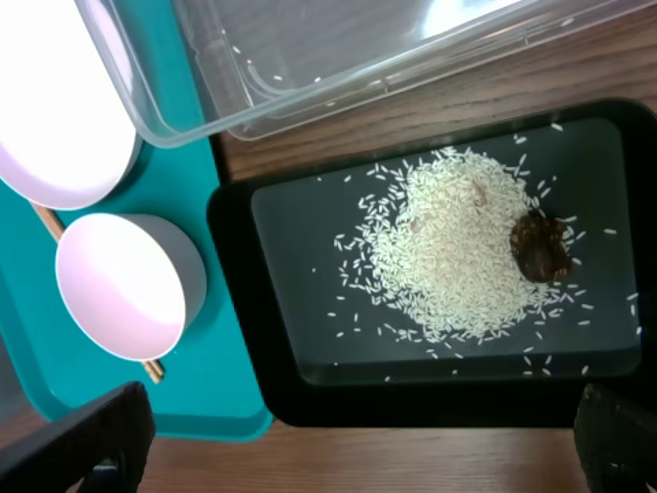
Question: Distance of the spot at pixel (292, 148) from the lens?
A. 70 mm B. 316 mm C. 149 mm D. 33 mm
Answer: B

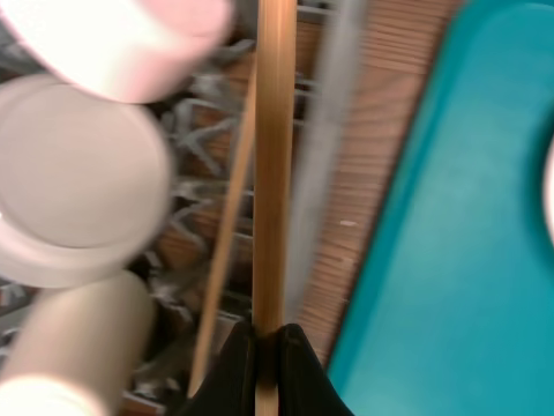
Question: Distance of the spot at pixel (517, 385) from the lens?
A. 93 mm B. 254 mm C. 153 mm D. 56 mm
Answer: B

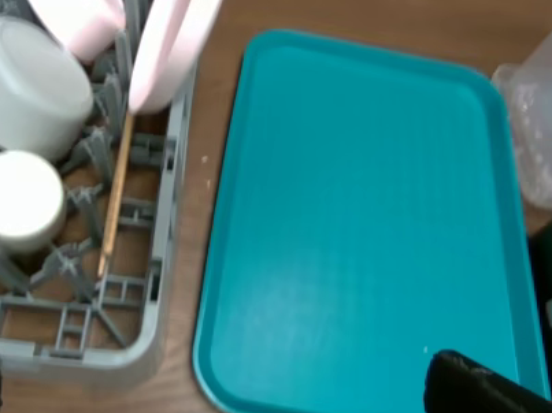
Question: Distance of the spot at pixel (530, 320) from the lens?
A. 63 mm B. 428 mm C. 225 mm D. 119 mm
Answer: B

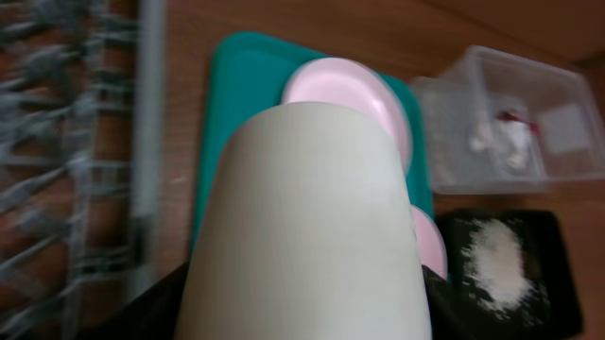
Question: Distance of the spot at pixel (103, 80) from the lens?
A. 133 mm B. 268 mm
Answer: B

